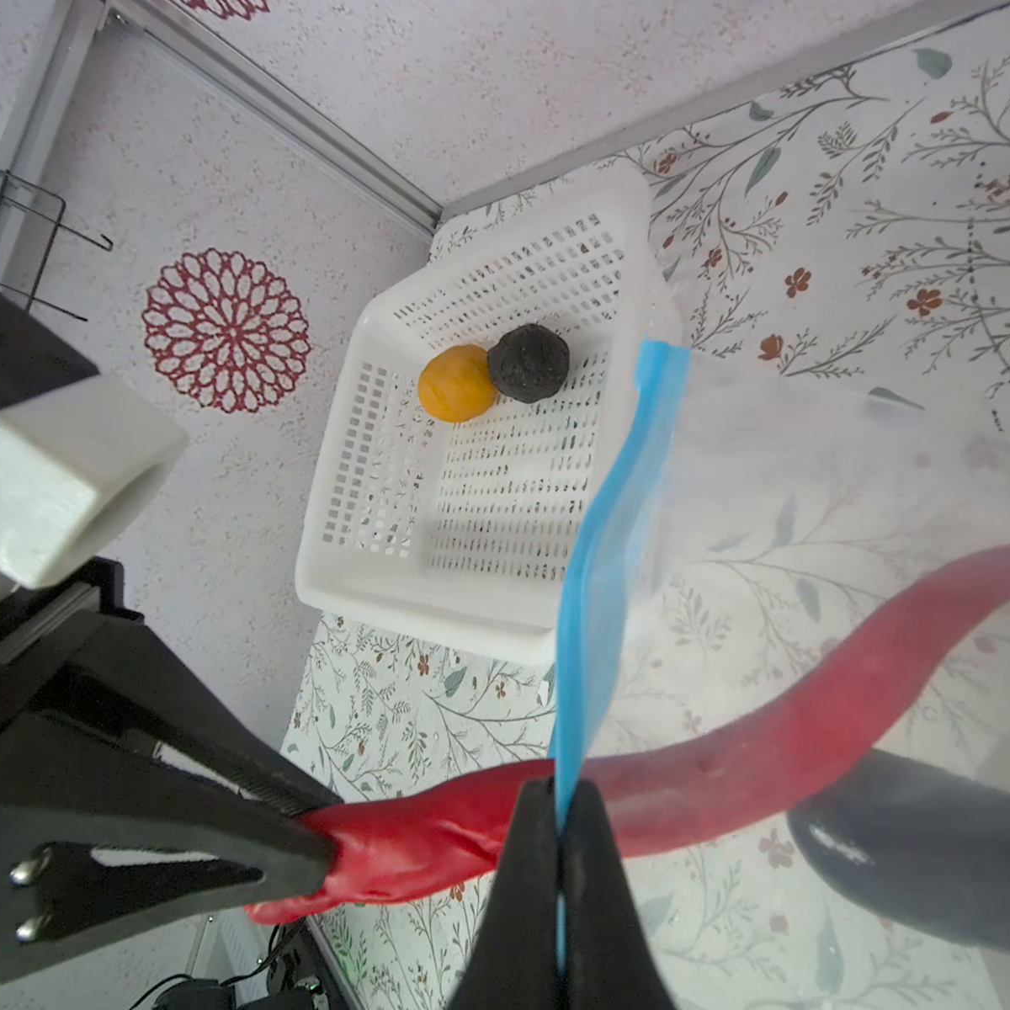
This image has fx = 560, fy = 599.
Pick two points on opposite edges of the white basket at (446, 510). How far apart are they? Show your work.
Physical size ≈ 28.4 cm
Edge pixels: (400, 632), (571, 187)
Size in pixels = sqrt((571 - 400)^2 + (632 - 187)^2) = 477 px
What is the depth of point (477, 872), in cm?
14.7
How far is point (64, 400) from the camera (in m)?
0.108
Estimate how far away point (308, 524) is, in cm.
49.9
